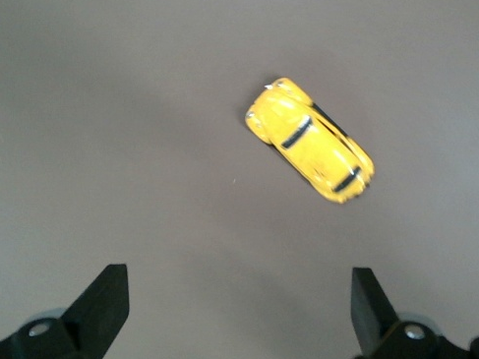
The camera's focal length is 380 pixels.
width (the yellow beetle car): 0.043 meters
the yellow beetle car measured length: 0.104 meters
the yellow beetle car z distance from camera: 0.268 meters
